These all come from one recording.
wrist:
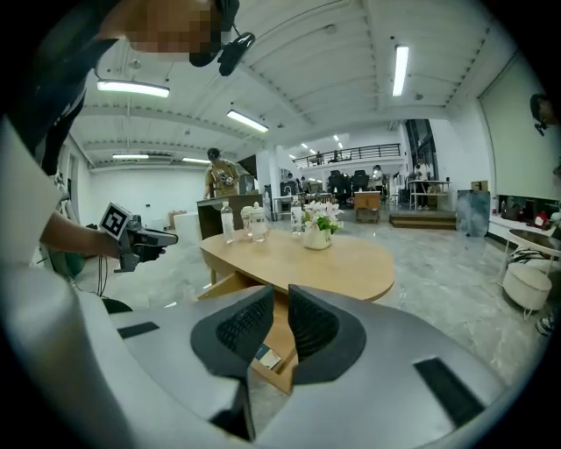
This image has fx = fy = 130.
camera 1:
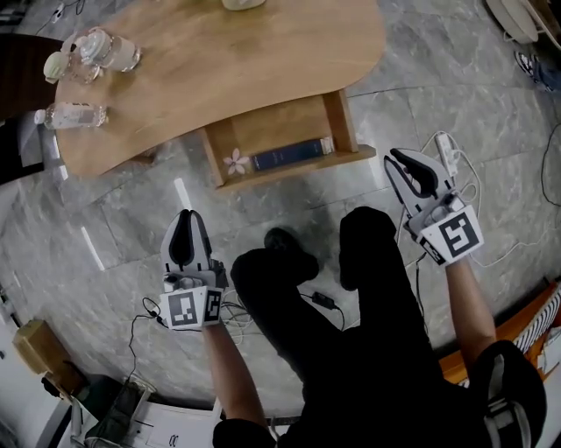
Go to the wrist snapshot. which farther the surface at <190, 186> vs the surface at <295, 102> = The surface at <190, 186>.
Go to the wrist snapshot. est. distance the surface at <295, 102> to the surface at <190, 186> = 5.3 m.
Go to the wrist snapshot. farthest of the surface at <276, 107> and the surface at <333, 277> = The surface at <276, 107>.
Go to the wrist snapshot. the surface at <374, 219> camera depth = 2.8 m.
